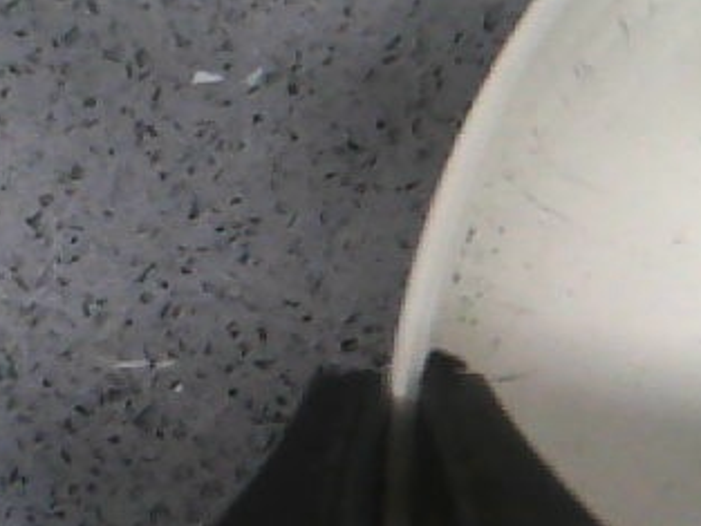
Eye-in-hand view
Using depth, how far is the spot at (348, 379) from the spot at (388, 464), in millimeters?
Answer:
The distance is about 11 mm.
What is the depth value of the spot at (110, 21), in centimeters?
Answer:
It's about 19.1 cm away.
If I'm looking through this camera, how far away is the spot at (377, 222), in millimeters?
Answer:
It's 193 mm away.
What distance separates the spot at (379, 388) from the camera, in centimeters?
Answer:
Close to 11.9 cm.
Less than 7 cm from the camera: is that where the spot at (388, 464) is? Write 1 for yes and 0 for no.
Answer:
0
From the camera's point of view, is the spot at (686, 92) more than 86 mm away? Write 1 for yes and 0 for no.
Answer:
1
